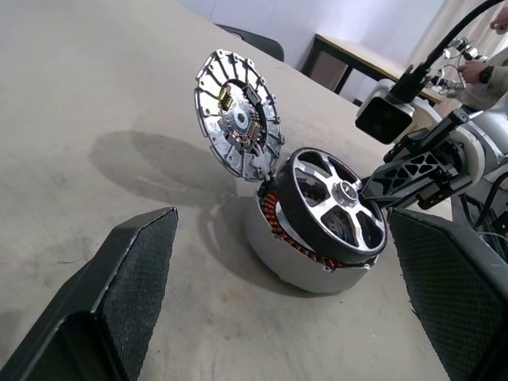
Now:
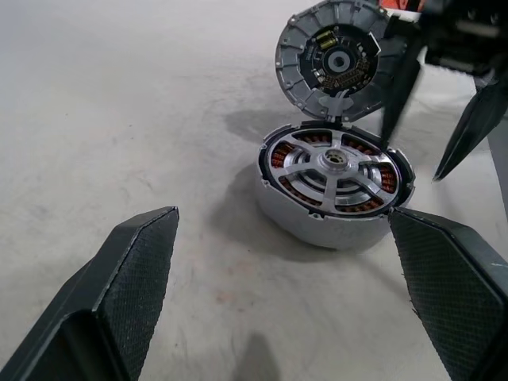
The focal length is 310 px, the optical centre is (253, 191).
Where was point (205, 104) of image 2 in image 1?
hidden
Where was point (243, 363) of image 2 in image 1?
out of view
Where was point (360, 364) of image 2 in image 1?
out of view
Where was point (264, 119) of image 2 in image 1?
hidden
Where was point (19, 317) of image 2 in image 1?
out of view
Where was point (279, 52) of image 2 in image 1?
moved
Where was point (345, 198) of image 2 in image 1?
moved
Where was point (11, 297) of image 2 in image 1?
out of view
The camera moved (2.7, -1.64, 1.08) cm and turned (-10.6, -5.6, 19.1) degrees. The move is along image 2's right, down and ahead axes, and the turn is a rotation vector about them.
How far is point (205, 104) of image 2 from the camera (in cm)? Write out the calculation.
In image 1: hidden, so can't triangulate
Depth: about 27.6 cm
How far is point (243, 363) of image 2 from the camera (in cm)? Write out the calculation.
In image 1: out of view, so can't triangulate
Depth: about 13.1 cm
